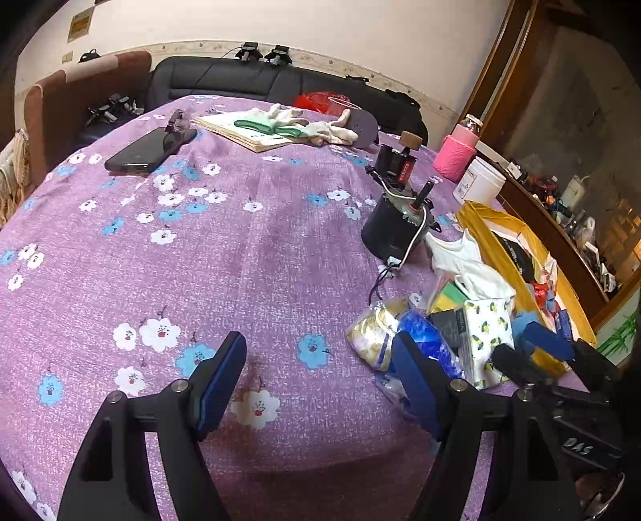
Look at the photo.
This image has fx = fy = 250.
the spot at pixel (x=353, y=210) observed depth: 26.8 cm
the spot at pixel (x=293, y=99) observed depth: 112.1 cm
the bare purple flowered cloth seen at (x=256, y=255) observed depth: 18.7 cm
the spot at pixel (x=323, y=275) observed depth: 19.5 cm
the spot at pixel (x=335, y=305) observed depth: 17.9 cm
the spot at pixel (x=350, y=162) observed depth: 37.8 cm
